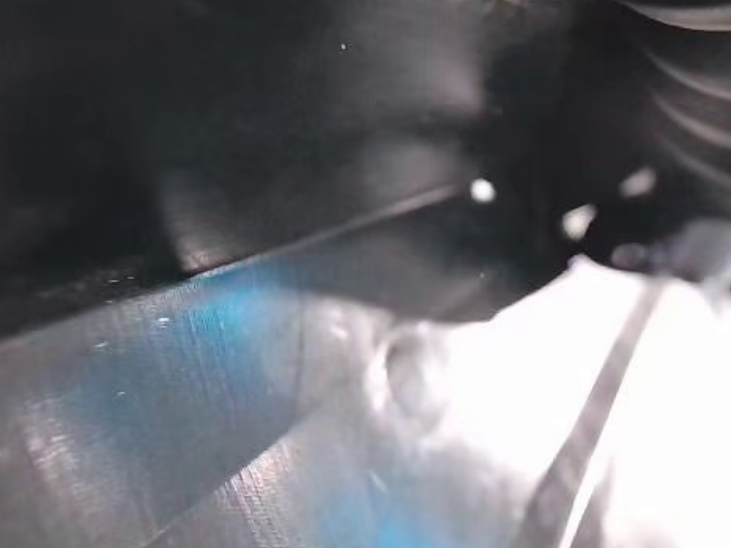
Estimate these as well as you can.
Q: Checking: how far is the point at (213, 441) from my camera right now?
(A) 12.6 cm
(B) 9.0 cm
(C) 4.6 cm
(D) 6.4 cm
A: D
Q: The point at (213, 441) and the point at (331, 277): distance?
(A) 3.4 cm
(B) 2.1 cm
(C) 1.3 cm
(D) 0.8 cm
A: A
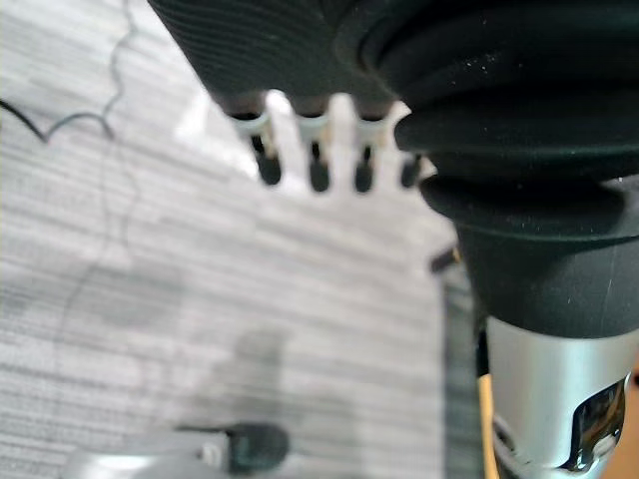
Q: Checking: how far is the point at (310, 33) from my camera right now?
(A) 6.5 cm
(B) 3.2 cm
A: A
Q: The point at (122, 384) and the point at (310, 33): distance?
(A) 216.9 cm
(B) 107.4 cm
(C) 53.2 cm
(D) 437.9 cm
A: C
